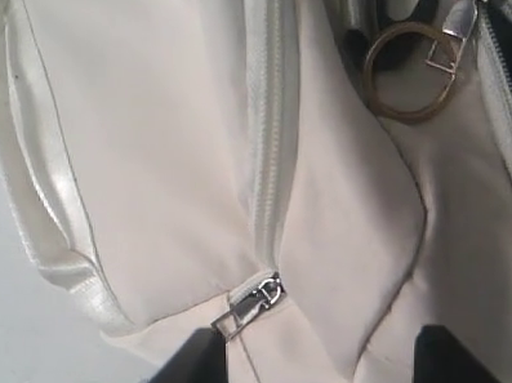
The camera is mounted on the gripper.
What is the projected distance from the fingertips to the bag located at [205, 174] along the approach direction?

roughly 152 mm

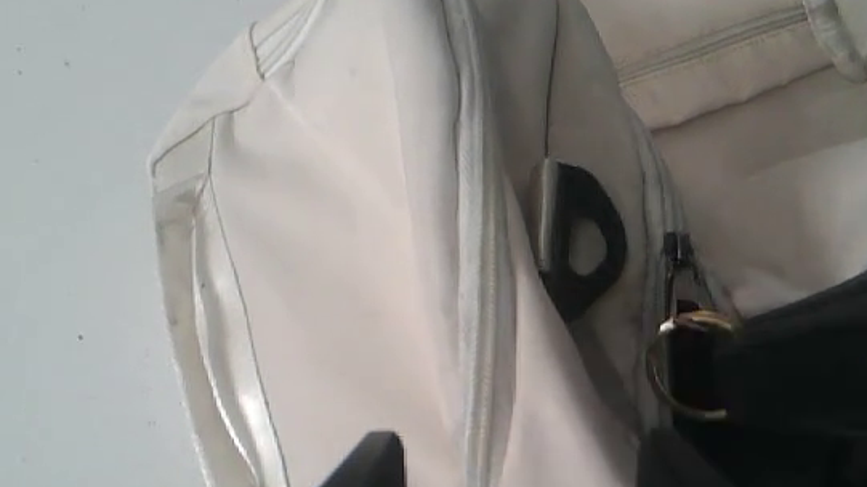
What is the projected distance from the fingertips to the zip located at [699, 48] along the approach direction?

roughly 333 mm

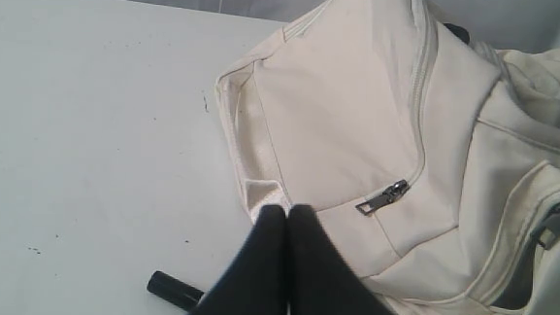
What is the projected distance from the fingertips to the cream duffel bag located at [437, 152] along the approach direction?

roughly 140 mm

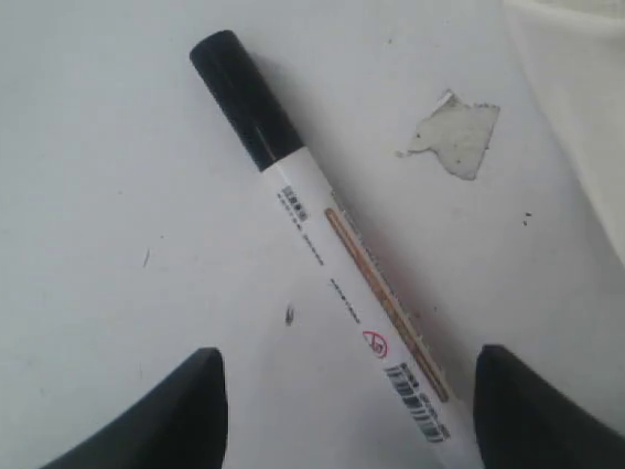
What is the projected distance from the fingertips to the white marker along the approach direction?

roughly 23 mm

